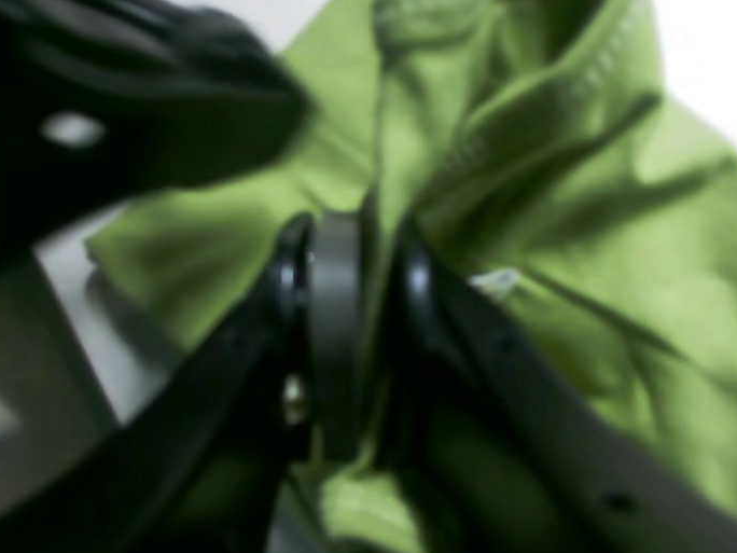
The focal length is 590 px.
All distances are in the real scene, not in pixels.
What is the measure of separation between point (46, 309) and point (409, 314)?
20.0cm

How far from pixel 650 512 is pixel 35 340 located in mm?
245

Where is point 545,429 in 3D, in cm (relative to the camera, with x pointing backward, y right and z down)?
(-6.6, 2.0, 1.7)

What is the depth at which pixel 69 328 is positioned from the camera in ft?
0.776

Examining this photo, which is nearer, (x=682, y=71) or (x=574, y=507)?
(x=574, y=507)

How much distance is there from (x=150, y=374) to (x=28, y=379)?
54mm

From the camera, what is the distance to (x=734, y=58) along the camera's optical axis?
0.682 feet

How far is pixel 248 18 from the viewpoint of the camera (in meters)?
0.243

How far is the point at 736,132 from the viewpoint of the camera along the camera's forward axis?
20.5cm

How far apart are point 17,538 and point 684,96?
22.9 cm

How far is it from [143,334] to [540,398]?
19.2 cm

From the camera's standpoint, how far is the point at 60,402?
233 mm

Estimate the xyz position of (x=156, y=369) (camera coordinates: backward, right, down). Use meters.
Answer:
(-0.227, -0.081, 0.036)

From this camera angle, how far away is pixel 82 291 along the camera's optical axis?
238 millimetres

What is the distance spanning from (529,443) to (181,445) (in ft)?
0.125

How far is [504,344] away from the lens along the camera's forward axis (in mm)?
82

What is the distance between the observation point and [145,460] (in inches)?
2.45

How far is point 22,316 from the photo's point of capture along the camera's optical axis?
240mm

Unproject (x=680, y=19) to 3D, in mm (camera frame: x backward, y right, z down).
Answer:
(-213, 111, -91)
